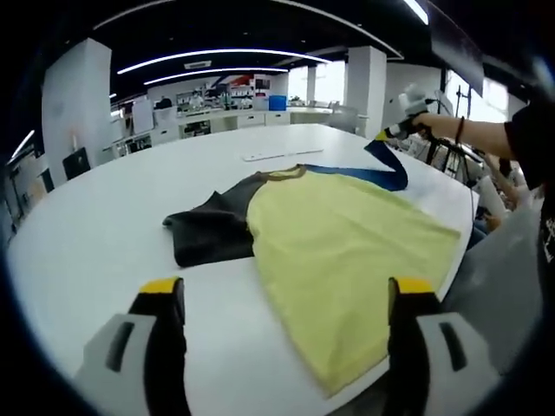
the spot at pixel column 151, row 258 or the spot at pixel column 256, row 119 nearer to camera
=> spot at pixel column 151, row 258
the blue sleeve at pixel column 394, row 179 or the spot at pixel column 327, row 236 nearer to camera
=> spot at pixel column 327, row 236
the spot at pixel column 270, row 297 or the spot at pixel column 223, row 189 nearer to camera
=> spot at pixel column 270, row 297
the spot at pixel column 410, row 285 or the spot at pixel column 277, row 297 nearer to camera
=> spot at pixel column 410, row 285
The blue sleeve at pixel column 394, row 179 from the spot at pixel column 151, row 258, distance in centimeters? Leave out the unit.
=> 59.9
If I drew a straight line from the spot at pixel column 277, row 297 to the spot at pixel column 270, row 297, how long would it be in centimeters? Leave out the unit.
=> 0.7
